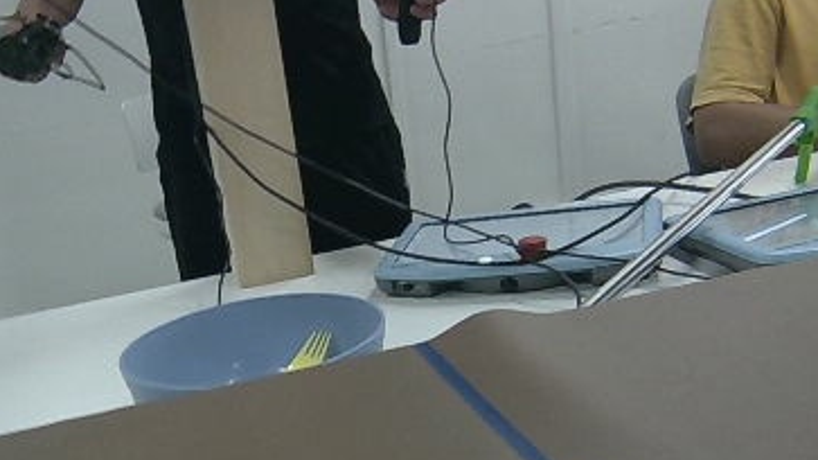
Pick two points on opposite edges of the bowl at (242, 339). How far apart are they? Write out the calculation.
True span ≈ 19.6 cm
Opposite edges: (120, 369), (379, 309)
Apparent span = √((379 − 120)² + (369 − 309)²) = 266 px
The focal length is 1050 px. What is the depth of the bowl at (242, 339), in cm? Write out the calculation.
Depth = focal length × true span ÷ apparent span = 1050 × 19.6 ÷ 266 = 77.4 cm
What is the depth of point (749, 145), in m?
1.518
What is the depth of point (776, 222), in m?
1.040
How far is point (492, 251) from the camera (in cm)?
109.9
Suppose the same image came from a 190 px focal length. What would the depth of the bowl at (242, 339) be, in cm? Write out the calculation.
Depth = focal length × true span ÷ apparent span = 190 × 19.6 ÷ 266 = 14.0 cm
